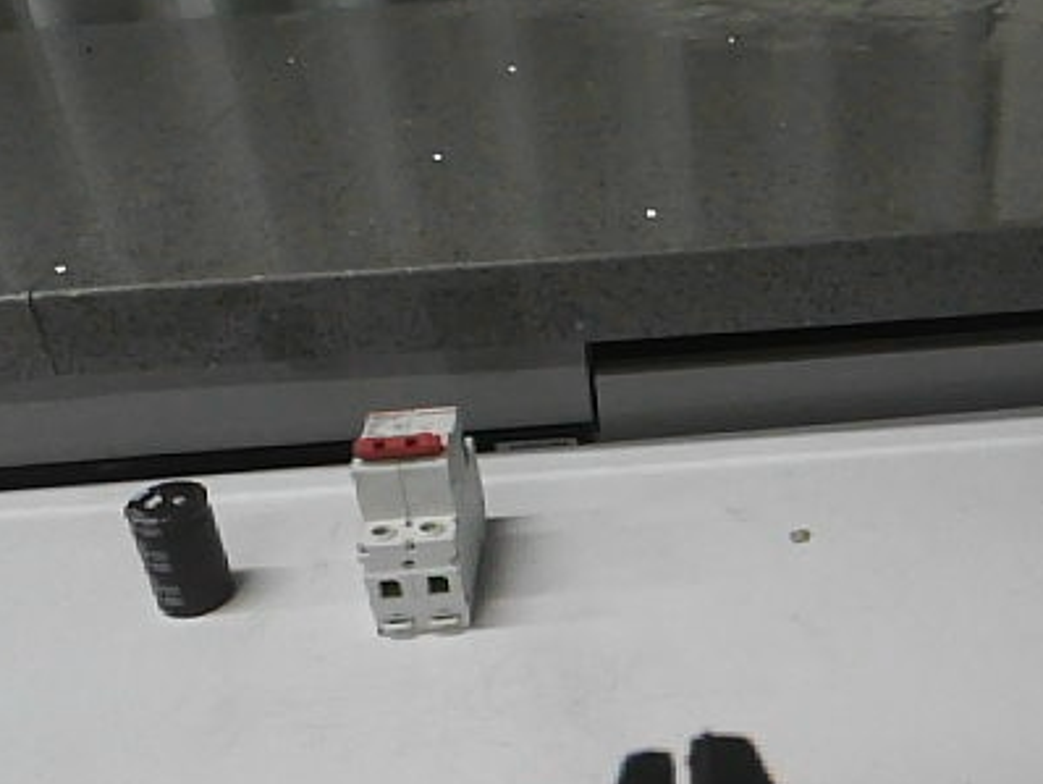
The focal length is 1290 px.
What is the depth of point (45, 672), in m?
0.484
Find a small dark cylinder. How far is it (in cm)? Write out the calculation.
Position in the image: (174, 528)
Edge pixels: (159, 487), (201, 611)
Size in pixels = √((201 − 159)² + (611 − 487)²) = 131 px
Real size ≈ 5.1 cm
Depth = focal length × real size / size in pixels = 1290 × 5.1 / 131 = 50.2 cm
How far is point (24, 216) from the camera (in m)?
0.626
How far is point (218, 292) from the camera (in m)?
0.540
